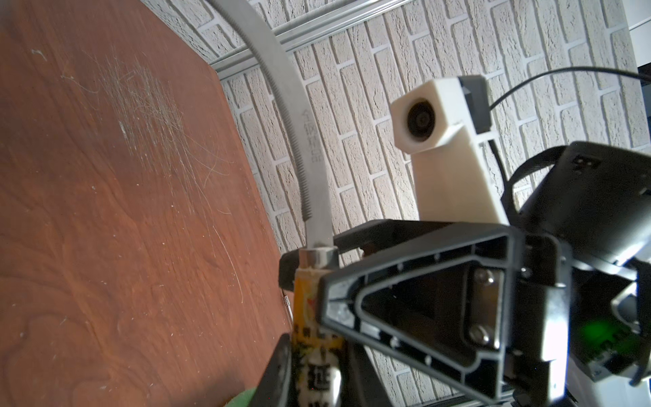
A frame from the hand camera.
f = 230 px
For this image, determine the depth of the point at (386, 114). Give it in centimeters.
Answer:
The z-distance from the camera to the point at (386, 114) is 56.7 centimeters.
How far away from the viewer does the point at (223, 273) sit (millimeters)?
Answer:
From the lens, the point at (223, 273) is about 313 millimeters away.
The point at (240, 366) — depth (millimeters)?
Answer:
From the lens, the point at (240, 366) is about 288 millimeters away.
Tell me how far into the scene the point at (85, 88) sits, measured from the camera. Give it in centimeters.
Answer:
The range from the camera to the point at (85, 88) is 19.9 centimeters.
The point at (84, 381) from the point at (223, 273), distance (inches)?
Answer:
The distance from the point at (84, 381) to the point at (223, 273) is 6.9 inches.
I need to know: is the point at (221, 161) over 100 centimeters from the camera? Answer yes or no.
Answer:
no
